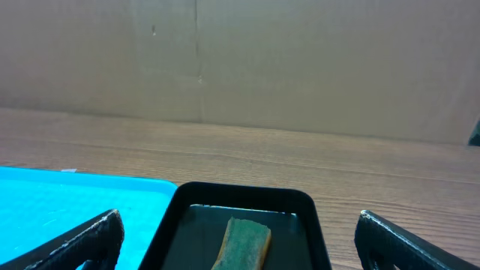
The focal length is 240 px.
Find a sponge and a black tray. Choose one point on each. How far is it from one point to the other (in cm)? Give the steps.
Sponge: at (247, 236), depth ≈ 28.1 cm
Black tray: at (184, 248), depth ≈ 29.3 cm
Difference across the image ≈ 7.9 cm
Depth difference = 29.3 - 28.1 = 1.2 cm
Distance = sqrt(difference across the image^2 + depth difference^2) = sqrt(7.9^2 + 1.2^2) = 8.0 cm
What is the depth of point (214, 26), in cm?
55.0
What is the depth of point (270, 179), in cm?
43.6
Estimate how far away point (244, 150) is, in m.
0.53
